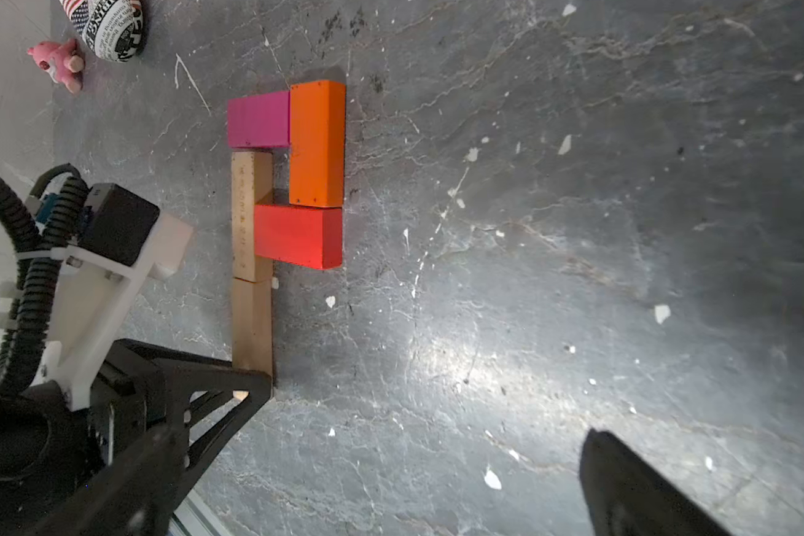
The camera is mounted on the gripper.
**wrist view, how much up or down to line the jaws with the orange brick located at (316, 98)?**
Offset is 4.3 cm up.

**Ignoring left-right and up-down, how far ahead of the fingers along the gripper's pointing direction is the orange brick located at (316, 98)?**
15.1 cm or so.

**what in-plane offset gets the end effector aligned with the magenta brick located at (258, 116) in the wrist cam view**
7.7 cm left and 2.8 cm up, then it's aligned.

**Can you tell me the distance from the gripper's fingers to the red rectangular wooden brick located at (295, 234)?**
Close to 14.6 cm.

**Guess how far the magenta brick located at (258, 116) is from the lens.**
24.1 cm, roughly.

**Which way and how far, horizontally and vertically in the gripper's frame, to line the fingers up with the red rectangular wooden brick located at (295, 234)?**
The alignment correction needed for the red rectangular wooden brick located at (295, 234) in the gripper frame is 5.2 cm left and 2.2 cm down.

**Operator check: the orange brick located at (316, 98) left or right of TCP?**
Left, no doubt.

